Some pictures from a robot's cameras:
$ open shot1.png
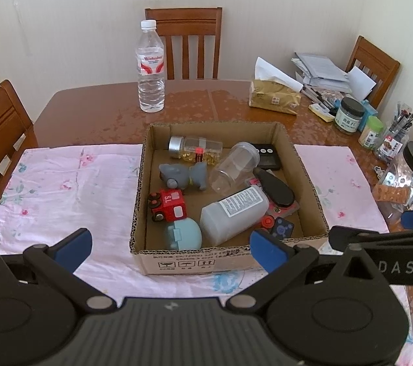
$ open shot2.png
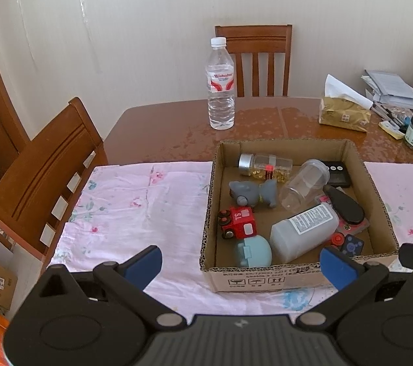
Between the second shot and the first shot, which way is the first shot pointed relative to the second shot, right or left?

right

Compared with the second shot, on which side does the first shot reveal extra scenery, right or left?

right

